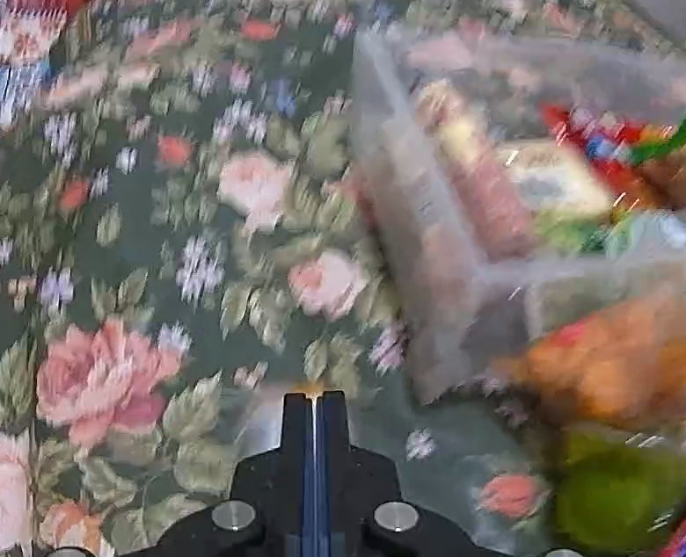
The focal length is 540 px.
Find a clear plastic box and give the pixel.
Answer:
(493, 264)

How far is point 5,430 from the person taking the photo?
7.67 inches

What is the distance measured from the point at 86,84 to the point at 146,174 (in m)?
0.117

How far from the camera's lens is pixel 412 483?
0.187 metres

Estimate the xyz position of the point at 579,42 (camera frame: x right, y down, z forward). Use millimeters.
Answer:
(234, -230, 460)

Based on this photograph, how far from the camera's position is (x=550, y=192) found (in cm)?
23.1

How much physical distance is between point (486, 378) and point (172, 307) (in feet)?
0.447

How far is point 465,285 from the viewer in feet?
0.507

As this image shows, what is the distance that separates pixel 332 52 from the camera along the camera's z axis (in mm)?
350

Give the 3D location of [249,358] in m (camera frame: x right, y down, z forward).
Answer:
(-0.039, 0.034, 0.222)

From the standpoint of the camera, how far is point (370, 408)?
0.208 meters

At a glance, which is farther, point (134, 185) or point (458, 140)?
point (134, 185)

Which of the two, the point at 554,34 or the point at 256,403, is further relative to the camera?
the point at 554,34

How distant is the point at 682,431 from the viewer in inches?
7.63

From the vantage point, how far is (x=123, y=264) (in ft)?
0.772

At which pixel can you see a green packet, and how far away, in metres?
(616, 485), 0.149 metres

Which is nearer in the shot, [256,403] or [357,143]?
[256,403]

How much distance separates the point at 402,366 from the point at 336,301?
4.4 centimetres

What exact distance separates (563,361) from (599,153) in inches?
5.92

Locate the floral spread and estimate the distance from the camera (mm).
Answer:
[107, 320], 222 mm
